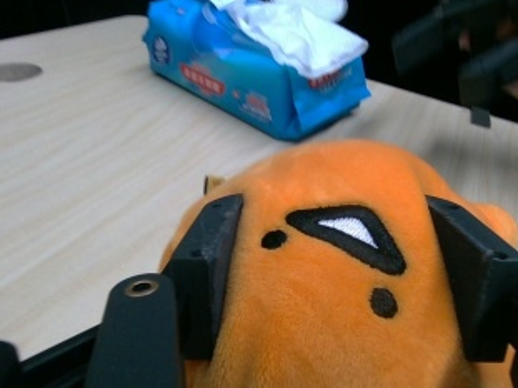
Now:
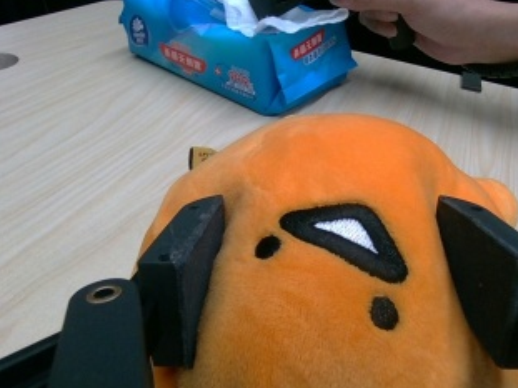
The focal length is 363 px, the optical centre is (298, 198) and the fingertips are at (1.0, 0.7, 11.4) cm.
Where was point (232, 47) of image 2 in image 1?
[252, 73]
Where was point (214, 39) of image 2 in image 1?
[234, 63]
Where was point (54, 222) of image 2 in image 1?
[70, 237]
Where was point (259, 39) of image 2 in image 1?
[278, 67]
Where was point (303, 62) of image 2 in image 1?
[320, 91]
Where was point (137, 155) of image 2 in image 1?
[153, 174]
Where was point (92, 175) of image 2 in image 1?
[109, 192]
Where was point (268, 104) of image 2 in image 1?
[284, 129]
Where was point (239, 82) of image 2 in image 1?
[255, 106]
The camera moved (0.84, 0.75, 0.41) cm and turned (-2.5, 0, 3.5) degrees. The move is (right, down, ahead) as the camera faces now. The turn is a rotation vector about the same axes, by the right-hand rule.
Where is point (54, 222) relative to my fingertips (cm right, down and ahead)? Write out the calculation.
Match in image 1: (70, 237)
Lens distortion: small
With the camera's turn undone = (70, 237) rotated by (2.5, 0, -3.5) degrees = (73, 235)
Disparity in x = 73 - 54 = 19 px
Pixels from centre = 73 - 298 = -225 px
Depth = (focal length * move right - pixels from centre * move ahead) / disparity = (363 * 0.84 - (-225) * 0.41) / 19 = (304.92 - (-92.25)) / 19 = 397.17 / 19 = 20.9 cm
Right of the camera ≈ -14.2 cm
Down from the camera ≈ 1.4 cm
Offset = (right, down, depth) - fingertips = (-14.2, 1.4, 20.9) - (1.0, 0.7, 11.4) = (-15.2, 0.7, 9.5) cm
Would closing now pinch that exact spot? no
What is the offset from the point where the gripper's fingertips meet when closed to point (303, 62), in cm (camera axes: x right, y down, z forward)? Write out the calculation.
Match in image 1: (320, 91)
Lens distortion: small
With the camera's turn undone = (320, 91) rotated by (2.5, 0, -3.5) degrees = (313, 72)
Disparity in x = 313 - 303 = 10 px
Pixels from centre = 313 - 298 = 15 px
Depth = (focal length * move right - pixels from centre * move ahead) / disparity = (363 * 0.84 - 15 * 0.41) / 10 = (304.92 - 6.15) / 10 = 298.77 / 10 = 29.9 cm
Right of the camera = (x - centre x) * depth / focal length = (303 - 298) * 29.9 / 363 = 0.4 cm
Down from the camera = (y - centre y) * depth / focal length = (62 - 198) * 29.9 / 363 = -11.2 cm
Offset = (right, down, depth) - fingertips = (0.4, -11.2, 29.9) - (1.0, 0.7, 11.4) = (-0.6, -11.9, 18.5) cm
Would closing now pinch that exact spot? no
